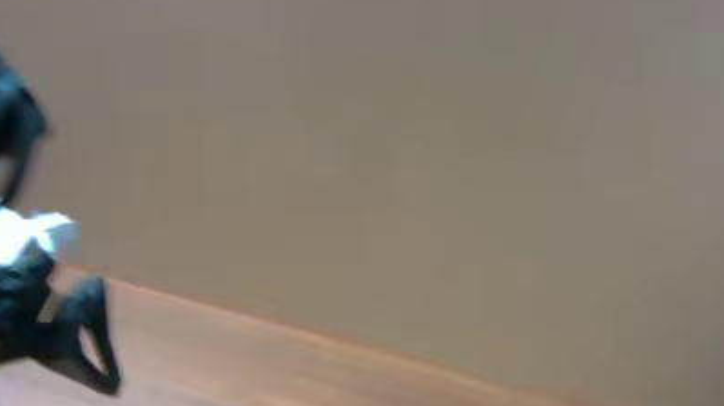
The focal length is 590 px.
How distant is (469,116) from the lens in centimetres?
58.1

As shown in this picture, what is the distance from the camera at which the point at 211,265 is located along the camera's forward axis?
75.0 cm

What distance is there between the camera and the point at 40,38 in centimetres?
76.2

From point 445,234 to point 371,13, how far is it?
236 mm

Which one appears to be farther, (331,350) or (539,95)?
(331,350)

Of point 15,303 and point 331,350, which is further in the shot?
point 331,350

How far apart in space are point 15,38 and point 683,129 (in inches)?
30.76

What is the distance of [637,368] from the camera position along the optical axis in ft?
1.895

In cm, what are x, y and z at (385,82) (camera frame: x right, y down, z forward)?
(2.5, -12.1, 60.5)

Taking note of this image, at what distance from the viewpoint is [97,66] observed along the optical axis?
739mm

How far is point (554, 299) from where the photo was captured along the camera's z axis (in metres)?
0.594

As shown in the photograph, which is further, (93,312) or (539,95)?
(539,95)

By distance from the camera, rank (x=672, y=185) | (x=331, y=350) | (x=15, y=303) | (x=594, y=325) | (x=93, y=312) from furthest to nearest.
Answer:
(x=331, y=350), (x=594, y=325), (x=672, y=185), (x=93, y=312), (x=15, y=303)

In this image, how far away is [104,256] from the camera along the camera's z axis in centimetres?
81.5

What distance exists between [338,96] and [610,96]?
270 millimetres

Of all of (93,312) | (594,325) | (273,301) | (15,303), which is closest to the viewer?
(15,303)

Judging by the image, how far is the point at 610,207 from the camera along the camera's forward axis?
55.0cm

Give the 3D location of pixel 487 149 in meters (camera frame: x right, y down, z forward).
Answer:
(0.125, -0.052, 0.582)

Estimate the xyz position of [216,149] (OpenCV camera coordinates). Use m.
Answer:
(-0.168, -0.061, 0.704)

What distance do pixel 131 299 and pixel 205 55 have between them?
32.1 centimetres

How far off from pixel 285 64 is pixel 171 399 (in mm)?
359

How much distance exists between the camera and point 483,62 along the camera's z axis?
1.847 feet

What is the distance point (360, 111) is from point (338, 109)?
0.082 ft
